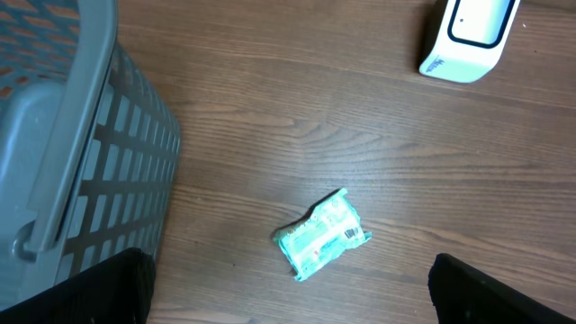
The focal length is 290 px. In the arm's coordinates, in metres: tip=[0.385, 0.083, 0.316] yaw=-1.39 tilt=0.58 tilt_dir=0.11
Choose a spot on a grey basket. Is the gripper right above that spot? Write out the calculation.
Grey basket: pixel (73, 153)
Going straight down, the gripper lands at: (277, 213)
Offset right in the image ≈ -0.098 m
Offset up in the image ≈ 0.041 m
Image right, in the arm's axes = (cos(yaw), sin(yaw)) = (cos(-1.39), sin(-1.39)) = (0.180, -0.984)
Image up, in the arm's axes = (-sin(yaw), cos(yaw)) = (0.984, 0.180)
Move = offset right × image right + offset up × image up = -0.098 × (0.180, -0.984) + 0.041 × (0.984, 0.180) = (0.023, 0.104) m
Target = tip + move = (0.385, 0.083) + (0.023, 0.104) = (0.408, 0.187) m
Distance to move = √(0.023² + 0.104²) = 0.107 m
Lined up (within 0.02 m)? 0.107 ≥ 0.02, so no
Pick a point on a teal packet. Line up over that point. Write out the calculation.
Teal packet: pixel (312, 241)
Going straight down, the gripper lands at: (277, 213)
Offset right in the image ≈ 0.046 m
Offset up in the image ≈ -0.034 m
Image right, in the arm's axes = (cos(yaw), sin(yaw)) = (cos(-1.39), sin(-1.39)) = (0.180, -0.984)
Image up, in the arm's axes = (-sin(yaw), cos(yaw)) = (0.984, 0.180)
Move = offset right × image right + offset up × image up = 0.046 × (0.180, -0.984) + (-0.034) × (0.984, 0.180) = (-0.025, -0.051) m
Target = tip + move = (0.385, 0.083) + (-0.025, -0.051) = (0.360, 0.032) m
Distance to move = √((-0.025)² + (-0.051)²) = 0.057 m
Lined up to begin with (within 0.02 m)? 0.057 ≥ 0.02, so no
